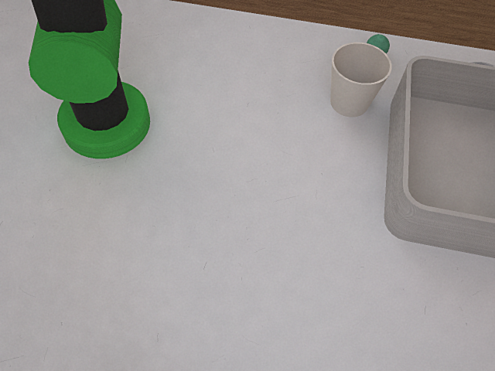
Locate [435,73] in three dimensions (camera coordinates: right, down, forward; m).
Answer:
(0.290, -0.173, 0.726)

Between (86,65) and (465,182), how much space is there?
544 millimetres

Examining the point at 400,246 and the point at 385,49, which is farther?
the point at 385,49

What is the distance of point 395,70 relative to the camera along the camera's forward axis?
31.95 inches

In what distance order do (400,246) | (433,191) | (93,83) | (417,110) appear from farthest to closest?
(417,110) > (433,191) > (400,246) > (93,83)

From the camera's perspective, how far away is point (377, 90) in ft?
2.308

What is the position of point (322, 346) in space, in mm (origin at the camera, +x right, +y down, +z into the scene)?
(90, 193, 563)

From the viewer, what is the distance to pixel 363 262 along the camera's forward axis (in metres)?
0.622

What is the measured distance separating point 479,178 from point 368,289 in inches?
9.96

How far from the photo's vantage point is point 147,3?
88.6 centimetres

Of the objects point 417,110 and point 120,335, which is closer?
point 120,335

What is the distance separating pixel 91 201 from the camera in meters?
0.658

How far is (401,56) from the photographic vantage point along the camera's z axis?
83.0 cm

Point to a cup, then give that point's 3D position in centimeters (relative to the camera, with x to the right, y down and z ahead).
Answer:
(358, 69), at (17.7, -18.5, 75.2)

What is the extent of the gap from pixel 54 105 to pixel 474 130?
2.183 ft

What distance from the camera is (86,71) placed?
0.561 meters

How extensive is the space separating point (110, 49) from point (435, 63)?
18.59 inches

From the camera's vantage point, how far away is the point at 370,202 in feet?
2.201
